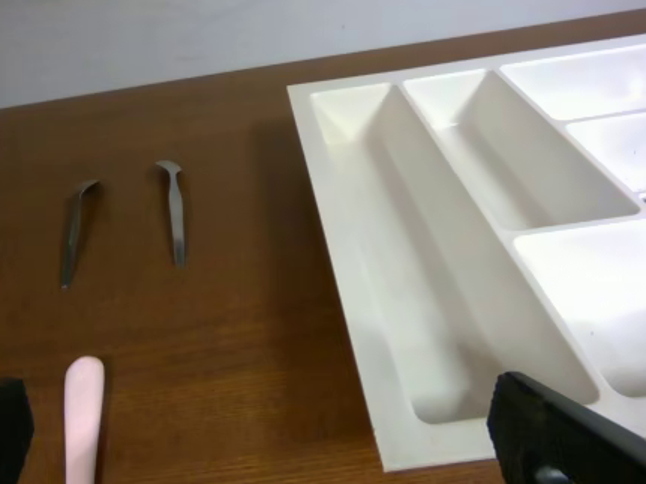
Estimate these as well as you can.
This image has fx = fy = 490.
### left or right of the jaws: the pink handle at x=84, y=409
left

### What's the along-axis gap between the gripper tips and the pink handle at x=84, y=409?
approximately 11.9 centimeters

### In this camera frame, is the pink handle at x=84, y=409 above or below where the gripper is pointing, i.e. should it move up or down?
down

